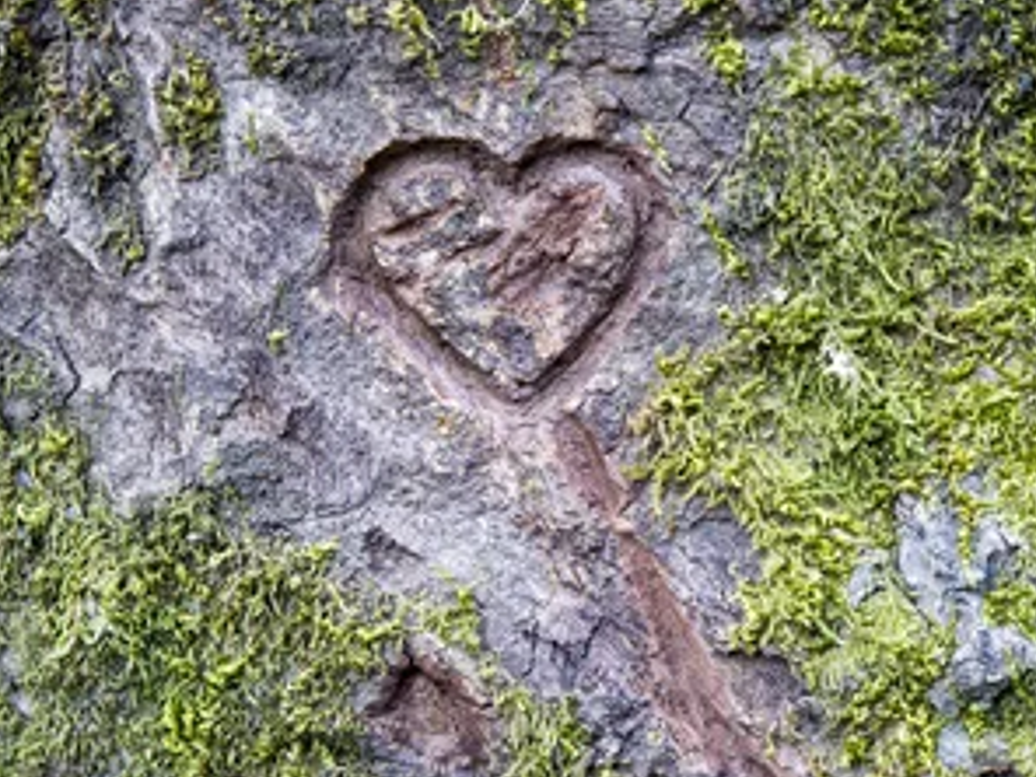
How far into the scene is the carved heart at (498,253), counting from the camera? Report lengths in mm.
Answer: Around 658 mm.
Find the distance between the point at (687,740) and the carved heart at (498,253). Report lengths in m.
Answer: Around 0.135 m.
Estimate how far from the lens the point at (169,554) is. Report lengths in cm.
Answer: Around 68.0 cm.
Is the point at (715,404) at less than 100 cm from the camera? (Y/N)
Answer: Y.
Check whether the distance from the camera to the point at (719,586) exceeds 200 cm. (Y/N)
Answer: N.
